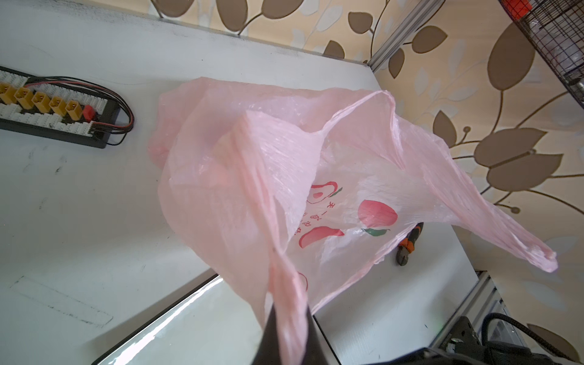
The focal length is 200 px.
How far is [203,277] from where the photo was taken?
26.6 cm

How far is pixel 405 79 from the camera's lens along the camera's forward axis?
2.297 feet

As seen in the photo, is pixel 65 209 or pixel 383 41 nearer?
pixel 65 209

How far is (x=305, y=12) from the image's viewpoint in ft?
1.667

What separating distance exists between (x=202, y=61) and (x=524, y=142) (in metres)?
0.767

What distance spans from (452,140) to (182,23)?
76.7 cm

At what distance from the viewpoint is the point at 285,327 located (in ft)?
0.225

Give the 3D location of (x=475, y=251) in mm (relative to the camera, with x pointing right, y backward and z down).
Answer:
(555, -611, 196)

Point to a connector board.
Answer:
[47, 107]

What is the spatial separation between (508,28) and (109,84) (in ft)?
2.771

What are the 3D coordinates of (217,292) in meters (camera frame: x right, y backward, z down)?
(-0.095, -0.259, 0.132)

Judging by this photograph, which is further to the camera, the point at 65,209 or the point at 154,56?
the point at 154,56

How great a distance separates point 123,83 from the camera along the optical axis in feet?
1.012

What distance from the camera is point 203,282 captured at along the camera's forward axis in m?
0.256

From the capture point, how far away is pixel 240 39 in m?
0.469

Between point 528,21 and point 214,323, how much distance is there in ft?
2.374

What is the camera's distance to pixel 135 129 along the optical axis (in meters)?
0.293

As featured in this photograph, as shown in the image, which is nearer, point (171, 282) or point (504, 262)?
point (171, 282)
